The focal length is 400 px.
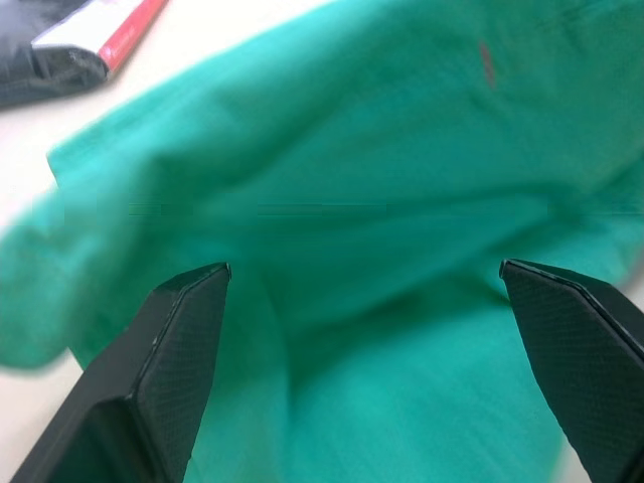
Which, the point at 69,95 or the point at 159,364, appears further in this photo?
the point at 69,95

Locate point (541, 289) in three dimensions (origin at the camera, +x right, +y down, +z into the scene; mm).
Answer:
(49, 11, 86)

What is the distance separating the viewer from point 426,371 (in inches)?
4.81

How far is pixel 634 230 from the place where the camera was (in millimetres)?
138

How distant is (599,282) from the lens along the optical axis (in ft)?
0.255

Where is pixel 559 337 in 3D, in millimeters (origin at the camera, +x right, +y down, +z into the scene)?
(49, 20, 79)

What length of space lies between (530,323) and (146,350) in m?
0.082

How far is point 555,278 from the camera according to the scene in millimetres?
81

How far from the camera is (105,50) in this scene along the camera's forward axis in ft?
1.017

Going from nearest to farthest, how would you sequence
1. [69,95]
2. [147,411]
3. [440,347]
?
[147,411] < [440,347] < [69,95]

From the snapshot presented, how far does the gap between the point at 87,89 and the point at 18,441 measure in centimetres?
28.6

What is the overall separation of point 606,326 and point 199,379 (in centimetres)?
7.5

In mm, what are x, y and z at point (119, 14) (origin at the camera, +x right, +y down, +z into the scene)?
(-174, -196, 338)

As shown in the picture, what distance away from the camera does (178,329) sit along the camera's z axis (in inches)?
2.73

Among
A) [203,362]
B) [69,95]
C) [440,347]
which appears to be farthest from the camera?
[69,95]

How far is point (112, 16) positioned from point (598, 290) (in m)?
0.406

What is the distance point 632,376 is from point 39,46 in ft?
1.333

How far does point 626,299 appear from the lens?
0.072 meters

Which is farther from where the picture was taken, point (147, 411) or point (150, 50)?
point (150, 50)

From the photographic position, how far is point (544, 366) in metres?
0.085

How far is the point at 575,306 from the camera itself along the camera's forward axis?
0.074 m

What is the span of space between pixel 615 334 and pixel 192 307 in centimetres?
7.5
